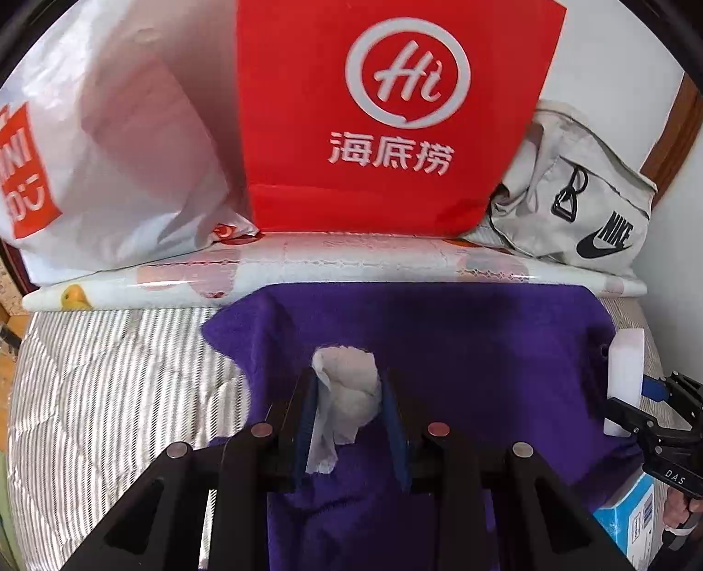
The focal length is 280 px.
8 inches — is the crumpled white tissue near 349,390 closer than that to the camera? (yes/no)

yes

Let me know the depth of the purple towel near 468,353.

8.0 inches

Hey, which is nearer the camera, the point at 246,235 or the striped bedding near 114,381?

the striped bedding near 114,381

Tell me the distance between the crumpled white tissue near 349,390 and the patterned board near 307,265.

3.9 inches

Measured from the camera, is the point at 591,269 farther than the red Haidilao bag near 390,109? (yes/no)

yes

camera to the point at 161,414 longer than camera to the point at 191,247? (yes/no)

no

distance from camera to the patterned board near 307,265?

7.5 inches

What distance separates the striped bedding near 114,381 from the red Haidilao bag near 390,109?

11.2 inches

